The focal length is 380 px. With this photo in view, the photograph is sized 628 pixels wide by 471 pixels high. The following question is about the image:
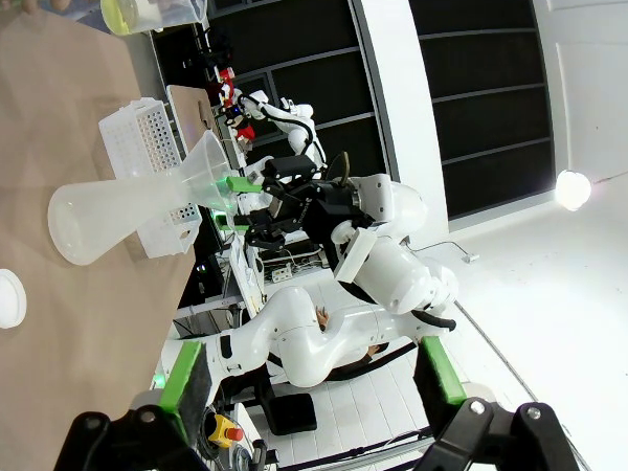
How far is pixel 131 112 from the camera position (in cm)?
55.9

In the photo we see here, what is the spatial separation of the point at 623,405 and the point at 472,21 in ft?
14.162

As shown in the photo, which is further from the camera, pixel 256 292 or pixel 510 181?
pixel 510 181

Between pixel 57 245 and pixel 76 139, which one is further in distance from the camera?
pixel 76 139

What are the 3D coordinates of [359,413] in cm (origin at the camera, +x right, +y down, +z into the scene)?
(35.7, 139.5, 273.3)

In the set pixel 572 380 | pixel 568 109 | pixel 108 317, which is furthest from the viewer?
pixel 568 109

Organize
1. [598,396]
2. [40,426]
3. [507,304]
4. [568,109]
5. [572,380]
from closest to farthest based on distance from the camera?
[40,426] → [598,396] → [572,380] → [507,304] → [568,109]

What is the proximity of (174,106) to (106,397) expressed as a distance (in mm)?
1477

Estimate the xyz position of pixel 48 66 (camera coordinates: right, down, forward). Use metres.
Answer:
(-0.381, -0.245, 0.412)

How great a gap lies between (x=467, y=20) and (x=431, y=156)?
5.885 feet

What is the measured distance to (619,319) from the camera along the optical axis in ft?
8.545

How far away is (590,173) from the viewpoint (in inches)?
160.87

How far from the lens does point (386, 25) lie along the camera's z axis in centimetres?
368.2

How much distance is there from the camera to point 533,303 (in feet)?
10.571

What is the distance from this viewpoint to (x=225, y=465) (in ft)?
3.018

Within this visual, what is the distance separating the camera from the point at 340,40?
12.598ft

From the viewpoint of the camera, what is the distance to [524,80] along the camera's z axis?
4.213 m

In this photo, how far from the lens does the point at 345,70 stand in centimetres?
400.7

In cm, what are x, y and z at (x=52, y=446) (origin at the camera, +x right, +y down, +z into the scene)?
(-24.7, 19.7, 25.6)

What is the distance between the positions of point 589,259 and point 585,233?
1.934 ft

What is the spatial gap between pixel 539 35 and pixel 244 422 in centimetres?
551.1

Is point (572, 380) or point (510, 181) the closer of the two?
point (572, 380)

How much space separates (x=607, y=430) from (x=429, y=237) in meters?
3.365
